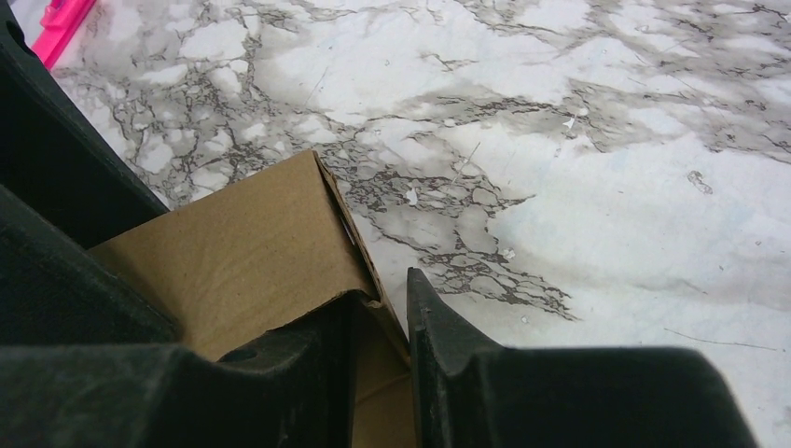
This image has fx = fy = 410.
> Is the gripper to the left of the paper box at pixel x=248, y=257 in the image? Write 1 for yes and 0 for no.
0
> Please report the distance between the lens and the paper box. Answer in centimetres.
9.9 centimetres
